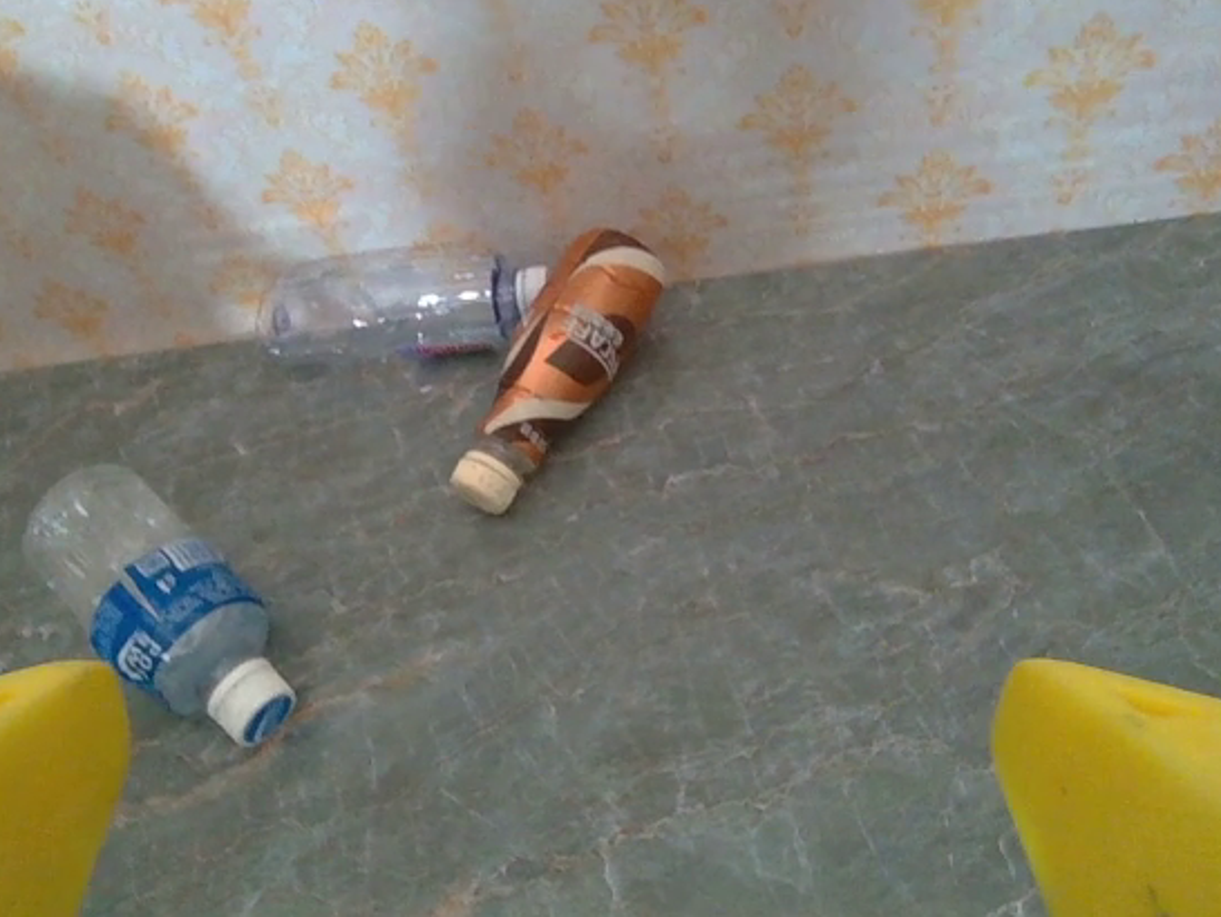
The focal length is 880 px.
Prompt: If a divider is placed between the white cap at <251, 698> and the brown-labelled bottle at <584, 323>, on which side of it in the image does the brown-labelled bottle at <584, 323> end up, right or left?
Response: right

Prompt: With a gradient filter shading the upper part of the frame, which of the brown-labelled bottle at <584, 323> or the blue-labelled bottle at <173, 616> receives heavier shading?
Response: the brown-labelled bottle

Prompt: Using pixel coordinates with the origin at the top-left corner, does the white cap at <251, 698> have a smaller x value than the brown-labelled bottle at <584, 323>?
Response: yes

